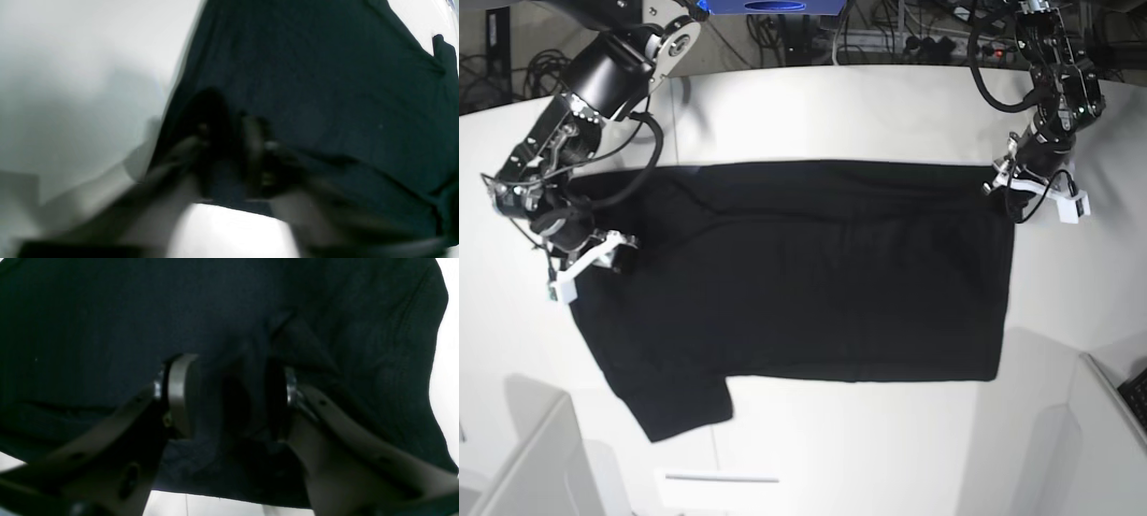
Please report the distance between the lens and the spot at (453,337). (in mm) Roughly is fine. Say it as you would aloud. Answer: One hundred thirty-seven millimetres
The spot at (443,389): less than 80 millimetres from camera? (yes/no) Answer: No
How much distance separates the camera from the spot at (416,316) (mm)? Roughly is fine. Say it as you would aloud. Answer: One hundred twenty-nine millimetres
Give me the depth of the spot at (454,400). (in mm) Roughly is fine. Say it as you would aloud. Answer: One hundred thirty-eight millimetres
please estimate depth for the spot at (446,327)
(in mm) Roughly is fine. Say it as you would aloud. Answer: One hundred thirty-eight millimetres
